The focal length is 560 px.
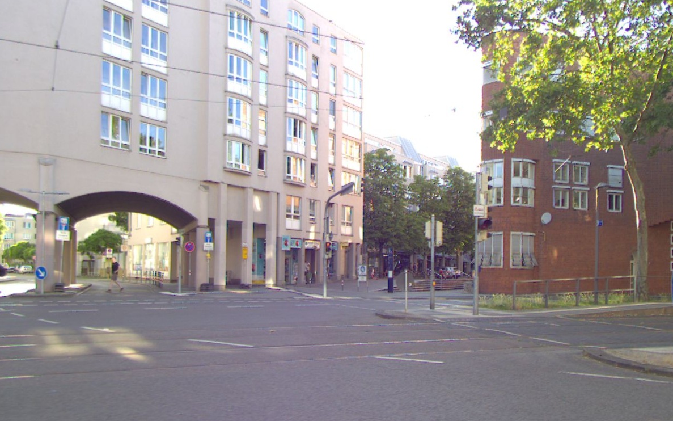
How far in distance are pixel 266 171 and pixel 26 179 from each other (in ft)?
52.5

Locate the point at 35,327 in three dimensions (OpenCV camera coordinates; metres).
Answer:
(-6.24, 2.32, 11.36)

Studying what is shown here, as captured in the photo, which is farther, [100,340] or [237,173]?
[237,173]

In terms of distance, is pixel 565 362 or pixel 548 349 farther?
pixel 548 349

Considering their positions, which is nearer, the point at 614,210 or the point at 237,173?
the point at 237,173

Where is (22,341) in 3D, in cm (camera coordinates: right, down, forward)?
(-536, 215, 934)

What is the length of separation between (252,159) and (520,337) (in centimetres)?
2916

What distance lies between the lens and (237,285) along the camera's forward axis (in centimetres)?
3566

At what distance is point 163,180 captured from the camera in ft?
108

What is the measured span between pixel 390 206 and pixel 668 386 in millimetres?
56192

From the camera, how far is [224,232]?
42968mm

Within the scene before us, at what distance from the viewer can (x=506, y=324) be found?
13736 millimetres

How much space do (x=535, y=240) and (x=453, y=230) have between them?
35.2 metres

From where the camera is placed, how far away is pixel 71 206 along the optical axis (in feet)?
112

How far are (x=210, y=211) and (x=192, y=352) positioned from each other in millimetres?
27529

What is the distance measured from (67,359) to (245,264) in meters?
29.5

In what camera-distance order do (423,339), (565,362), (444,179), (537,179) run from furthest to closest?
(444,179)
(537,179)
(423,339)
(565,362)

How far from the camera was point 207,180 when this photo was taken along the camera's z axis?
35490 mm

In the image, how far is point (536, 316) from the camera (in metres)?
16.3

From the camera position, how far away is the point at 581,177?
41278 millimetres

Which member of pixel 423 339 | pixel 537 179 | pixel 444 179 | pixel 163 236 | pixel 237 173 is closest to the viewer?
pixel 423 339

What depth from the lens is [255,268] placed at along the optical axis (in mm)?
41488

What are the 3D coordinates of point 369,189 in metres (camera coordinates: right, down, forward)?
(3.44, -2.00, 58.36)
